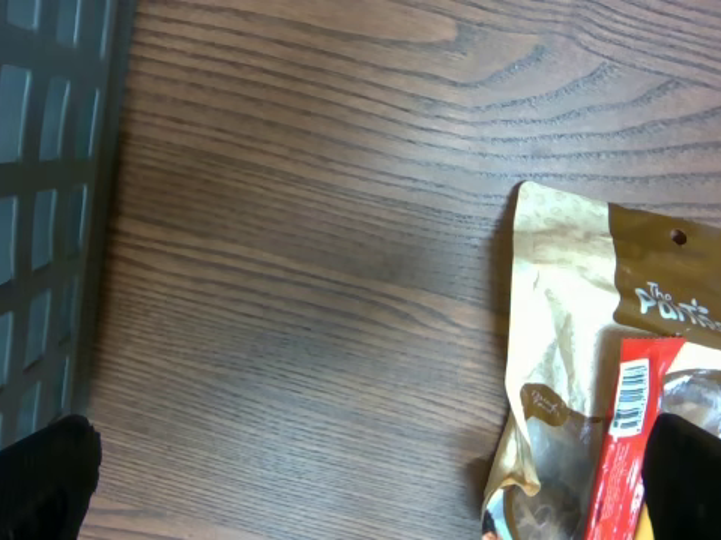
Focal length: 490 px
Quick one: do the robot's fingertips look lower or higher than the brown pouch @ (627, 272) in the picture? lower
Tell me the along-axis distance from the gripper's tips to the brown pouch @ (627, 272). 0.119 meters
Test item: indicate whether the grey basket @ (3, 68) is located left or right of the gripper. left
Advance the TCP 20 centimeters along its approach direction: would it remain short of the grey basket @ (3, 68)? no
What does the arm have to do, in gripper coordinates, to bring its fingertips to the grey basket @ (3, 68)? 0.103 meters left, 0.064 meters up and 0.081 meters forward
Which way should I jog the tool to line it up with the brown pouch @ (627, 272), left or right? right
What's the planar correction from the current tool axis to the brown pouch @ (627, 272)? 0.116 meters right and 0.021 meters down
